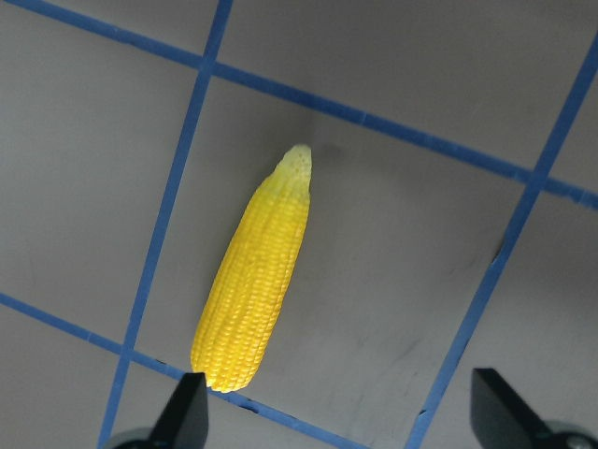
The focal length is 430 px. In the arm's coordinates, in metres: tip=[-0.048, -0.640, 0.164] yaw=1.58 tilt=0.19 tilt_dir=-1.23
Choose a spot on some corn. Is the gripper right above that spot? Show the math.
Corn: pixel (244, 304)
Where the gripper would land: (358, 268)
Error right in the picture ≈ -0.072 m
Error up in the picture ≈ -0.014 m
Picture right, in the arm's axes = (cos(yaw), sin(yaw)) = (cos(1.58), sin(1.58)) = (-0.009, 1.000)
Picture up, in the arm's axes = (-sin(yaw), cos(yaw)) = (-1.000, -0.009)
Move = error right × picture right + error up × picture up = -0.072 × (-0.009, 1.000) + (-0.014) × (-1.000, -0.009) = (0.015, -0.072) m
Target = tip + move = (-0.048, -0.640) + (0.015, -0.072) = (-0.033, -0.712) m
Length of the move = √(0.015² + (-0.072)²) = 0.074 m
Lined up (within 0.02 m)? 0.074 ≥ 0.02, so no
